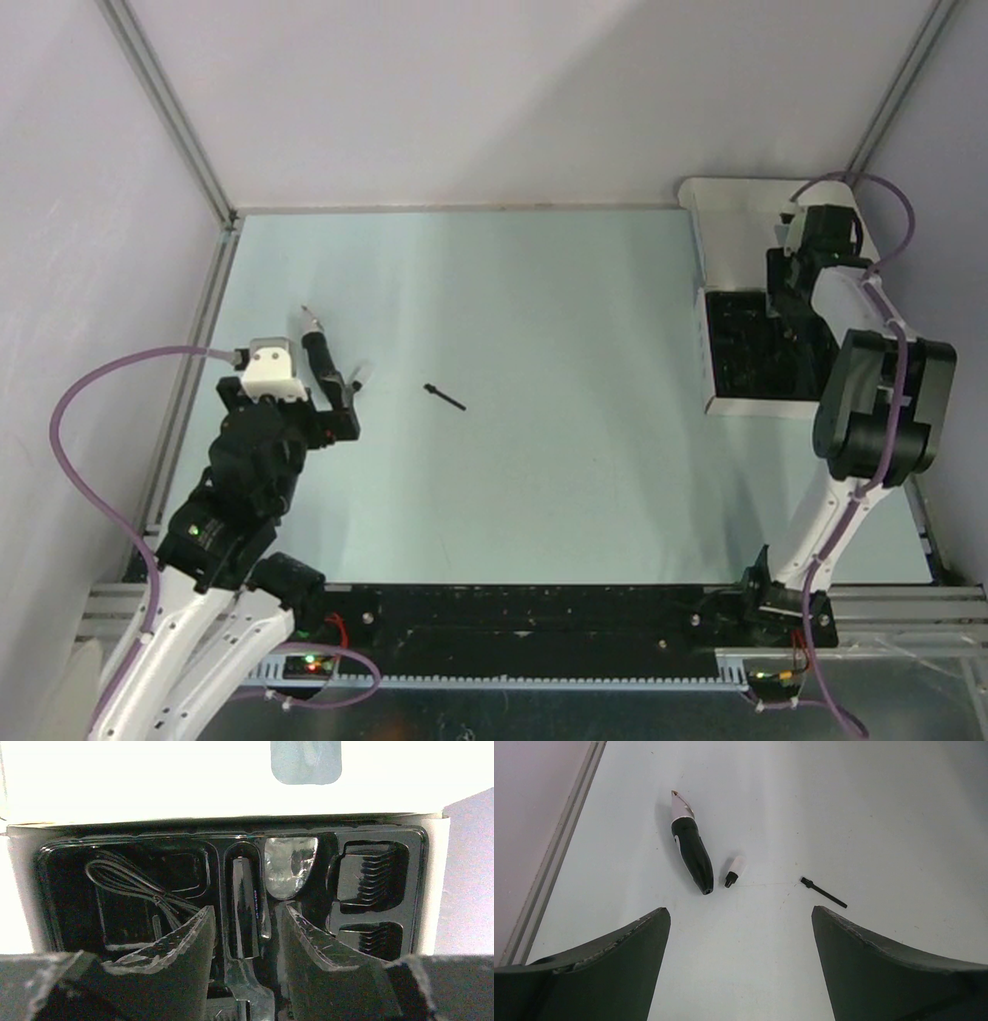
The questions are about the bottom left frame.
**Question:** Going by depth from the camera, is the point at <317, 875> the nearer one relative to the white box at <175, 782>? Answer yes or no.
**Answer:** no

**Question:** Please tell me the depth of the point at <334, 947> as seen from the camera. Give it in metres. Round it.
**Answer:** 0.09

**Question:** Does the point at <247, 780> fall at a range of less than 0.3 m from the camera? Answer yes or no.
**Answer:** yes

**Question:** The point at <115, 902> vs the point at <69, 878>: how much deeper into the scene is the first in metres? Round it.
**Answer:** 0.03

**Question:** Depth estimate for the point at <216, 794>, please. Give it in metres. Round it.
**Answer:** 0.14

